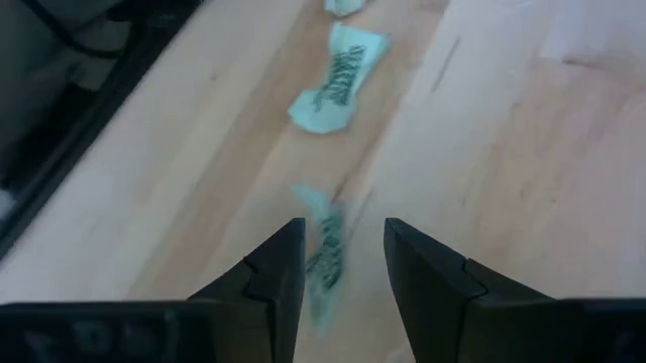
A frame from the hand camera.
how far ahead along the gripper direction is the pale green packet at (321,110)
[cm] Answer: 5.2 centimeters
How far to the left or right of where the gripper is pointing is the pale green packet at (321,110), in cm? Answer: left 1.0 centimeters
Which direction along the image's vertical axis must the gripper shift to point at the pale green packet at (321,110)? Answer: up
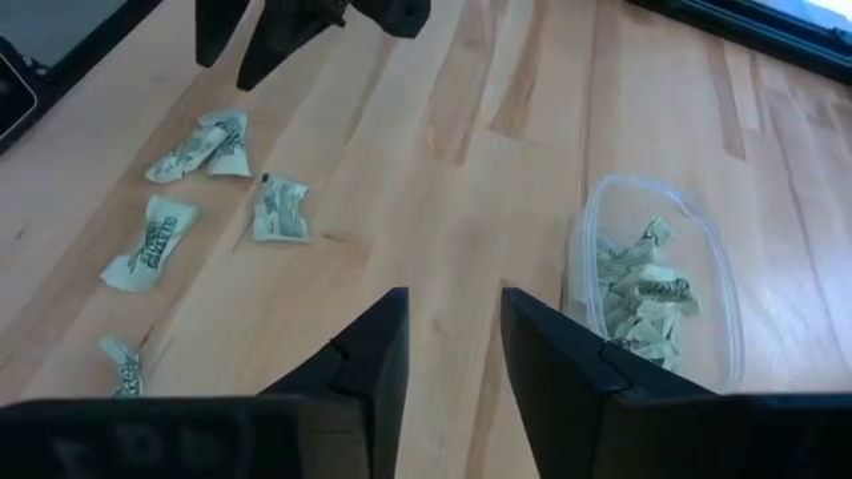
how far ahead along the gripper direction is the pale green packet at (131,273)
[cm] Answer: 11.8 centimeters
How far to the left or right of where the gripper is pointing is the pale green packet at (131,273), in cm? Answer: left 17.1 centimeters
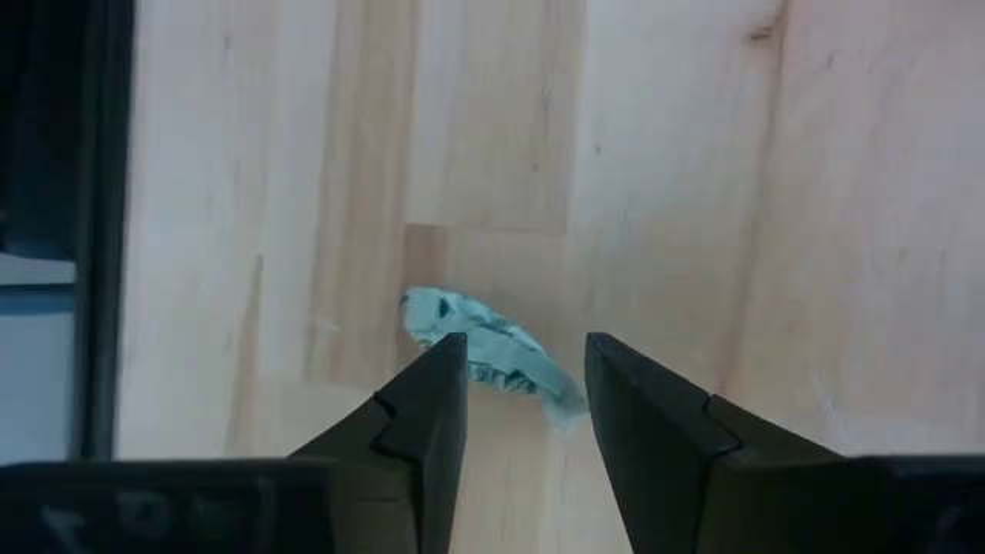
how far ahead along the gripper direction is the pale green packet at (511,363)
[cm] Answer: 0.9 centimeters
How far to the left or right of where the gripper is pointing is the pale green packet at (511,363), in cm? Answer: left 0.5 centimeters
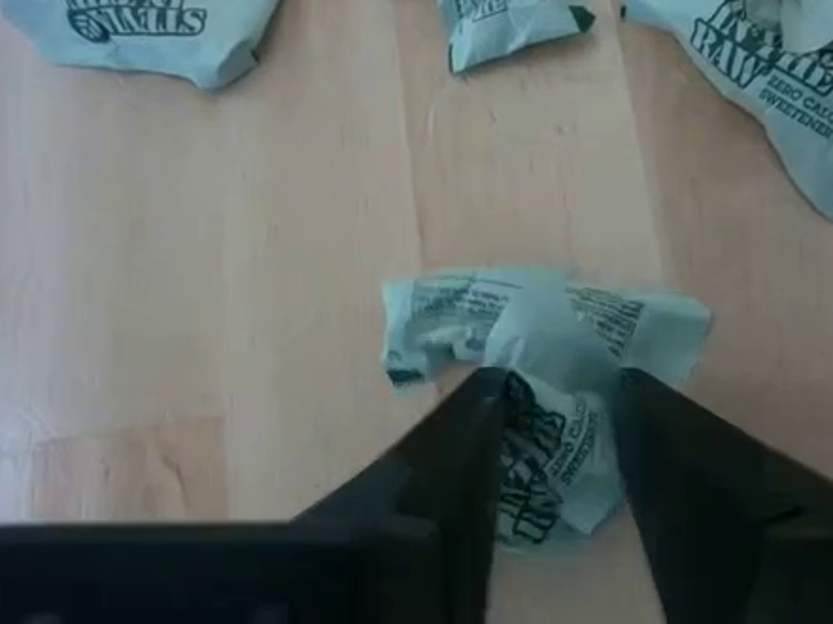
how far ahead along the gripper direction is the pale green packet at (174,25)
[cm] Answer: 4.2 centimeters
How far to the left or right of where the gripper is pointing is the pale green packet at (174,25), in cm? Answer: left 8.0 centimeters
